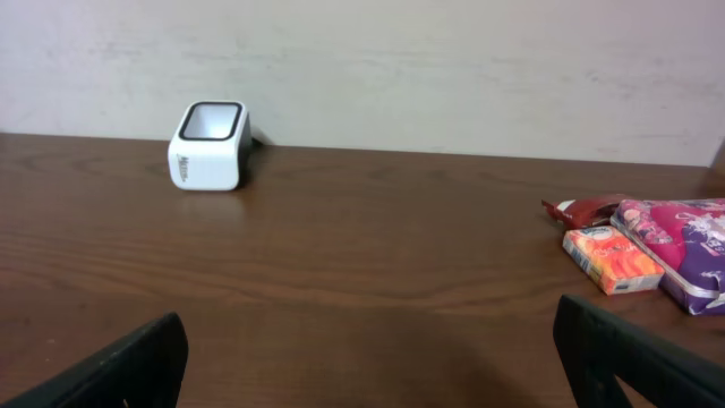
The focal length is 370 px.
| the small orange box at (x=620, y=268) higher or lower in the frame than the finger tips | higher |
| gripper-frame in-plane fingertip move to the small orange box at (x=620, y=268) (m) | right by 0.242, down by 0.126 |
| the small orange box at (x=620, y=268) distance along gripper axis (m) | 0.214 |
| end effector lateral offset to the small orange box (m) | right by 0.242 |
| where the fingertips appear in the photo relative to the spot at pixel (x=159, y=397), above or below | above |
